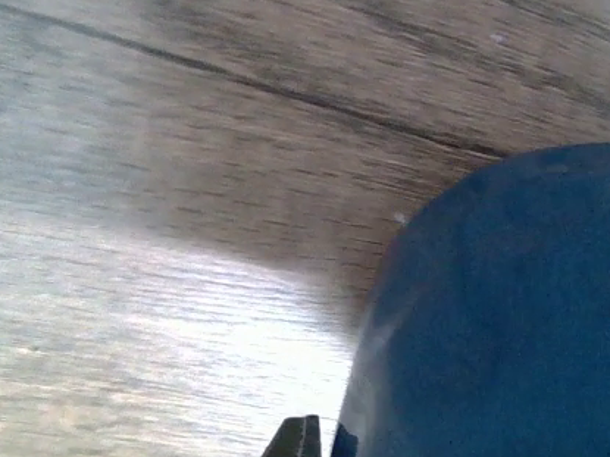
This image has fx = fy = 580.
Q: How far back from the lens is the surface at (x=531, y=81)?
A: 10.8 cm
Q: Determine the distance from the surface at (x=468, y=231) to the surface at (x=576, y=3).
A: 4.7 cm
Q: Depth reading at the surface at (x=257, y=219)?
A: 11.5 cm
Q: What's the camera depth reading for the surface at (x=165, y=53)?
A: 9.9 cm
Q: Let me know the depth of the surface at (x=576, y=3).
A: 10.2 cm
